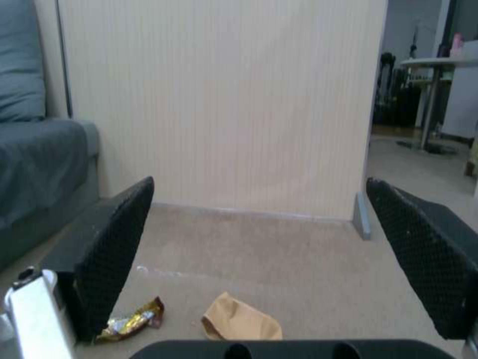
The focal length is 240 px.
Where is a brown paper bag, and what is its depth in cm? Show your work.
Pixel: (229, 319)
Edges: (202, 316), (270, 316)
Size in the image = 270 − 202 = 68 px
Actual size ≈ 15.3 cm
Distance from the camera = focal length × actual size / size in the image = 240 × 15.3 / 68 = 54.0 cm
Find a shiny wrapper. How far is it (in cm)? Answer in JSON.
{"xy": [125, 327], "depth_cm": 57.1}
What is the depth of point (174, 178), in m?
1.16
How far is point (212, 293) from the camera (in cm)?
68.9
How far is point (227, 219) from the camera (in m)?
1.08
